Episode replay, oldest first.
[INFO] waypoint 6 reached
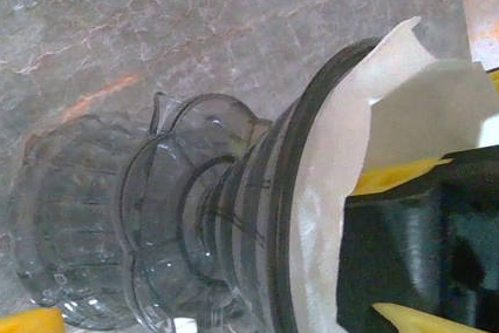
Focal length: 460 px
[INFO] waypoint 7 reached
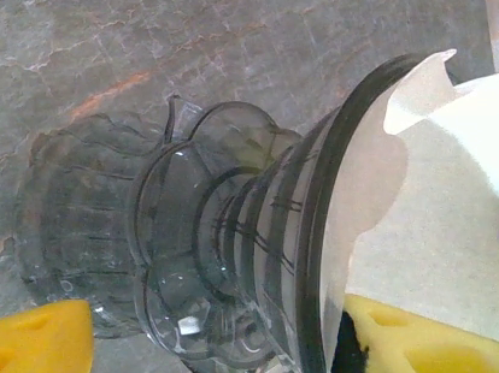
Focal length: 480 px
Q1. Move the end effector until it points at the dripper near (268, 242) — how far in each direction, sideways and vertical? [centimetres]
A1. 1.3 cm to the right, 0.7 cm up

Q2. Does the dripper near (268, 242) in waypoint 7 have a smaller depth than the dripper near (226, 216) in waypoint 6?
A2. yes

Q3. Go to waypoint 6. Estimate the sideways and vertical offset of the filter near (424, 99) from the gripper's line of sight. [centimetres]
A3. 5.1 cm to the right, 3.6 cm up

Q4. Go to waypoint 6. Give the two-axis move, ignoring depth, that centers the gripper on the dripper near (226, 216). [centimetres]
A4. 0.4 cm to the right, 0.1 cm up

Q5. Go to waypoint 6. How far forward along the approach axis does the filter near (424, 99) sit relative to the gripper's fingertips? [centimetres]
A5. 3.8 cm

